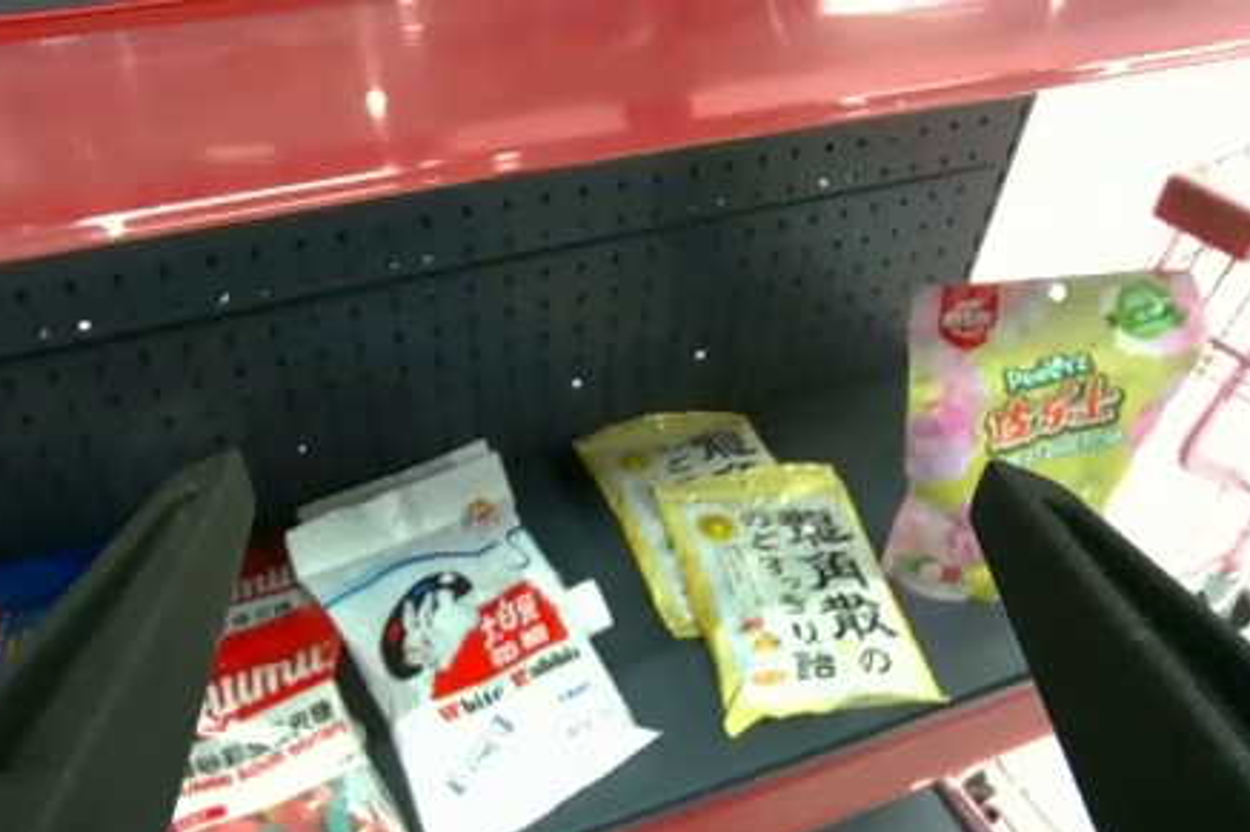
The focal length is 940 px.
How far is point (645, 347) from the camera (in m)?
0.66
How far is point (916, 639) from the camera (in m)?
0.58
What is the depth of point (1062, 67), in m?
0.22
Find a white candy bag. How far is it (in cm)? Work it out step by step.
Position in the image: (424, 570)
Opposite edges: (374, 497), (551, 811)
Span in pixels = sqrt((551 - 374)**2 + (811 - 497)**2) = 360 px
Actual span ~ 21.3 cm
Distance = focal length * actual span / span in pixels = 940 * 21.3 / 360 = 55.6 cm
